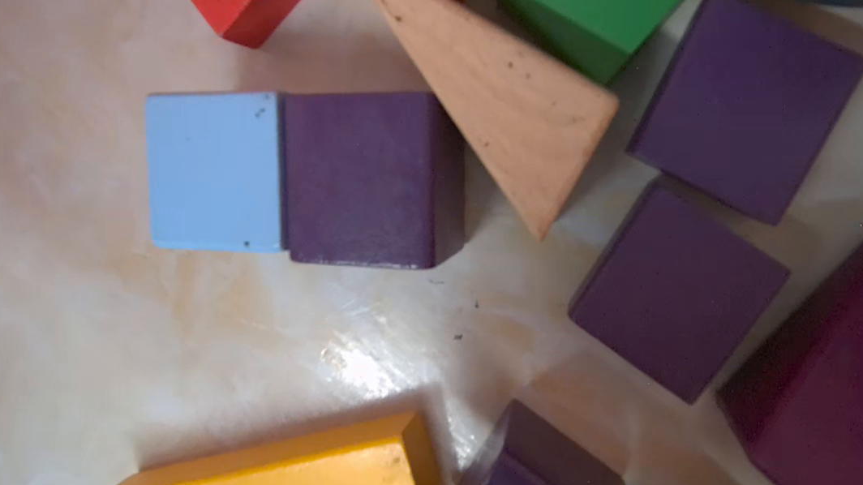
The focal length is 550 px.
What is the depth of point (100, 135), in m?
0.15
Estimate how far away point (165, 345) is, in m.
0.15
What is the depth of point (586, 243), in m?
0.12
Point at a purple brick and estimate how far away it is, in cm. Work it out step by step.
Position in the image: (755, 88)
Edge pixels: (669, 66), (822, 144)
Size in the image = √((822 - 669)² + (144 - 66)²) = 172 px
True size ≈ 3.0 cm
Depth = focal length · true size / size in the image = 550 · 3.0 / 172 = 9.6 cm
